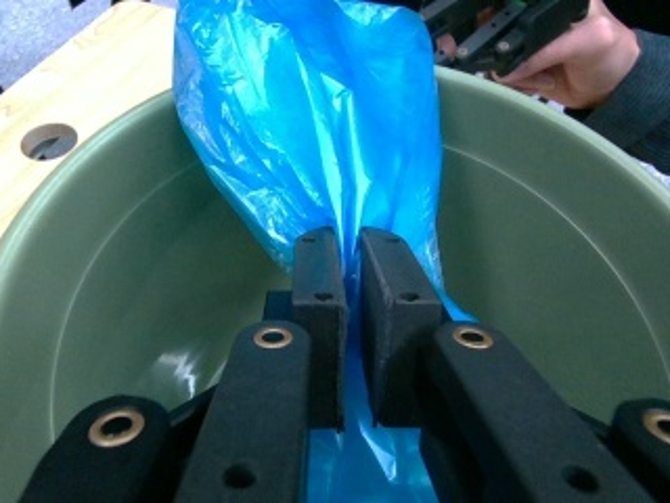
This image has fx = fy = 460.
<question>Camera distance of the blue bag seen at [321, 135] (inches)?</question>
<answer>5.1in, roughly.</answer>
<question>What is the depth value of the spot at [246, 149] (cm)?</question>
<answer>13.1cm from the camera.</answer>
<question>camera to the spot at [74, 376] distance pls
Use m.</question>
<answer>0.139m from the camera.</answer>
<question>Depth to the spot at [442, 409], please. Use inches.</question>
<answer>Close to 2.7in.</answer>
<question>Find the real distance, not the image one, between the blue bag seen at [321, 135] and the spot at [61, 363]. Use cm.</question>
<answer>Just about 10.5cm.</answer>
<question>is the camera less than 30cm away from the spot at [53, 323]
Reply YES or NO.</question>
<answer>YES</answer>
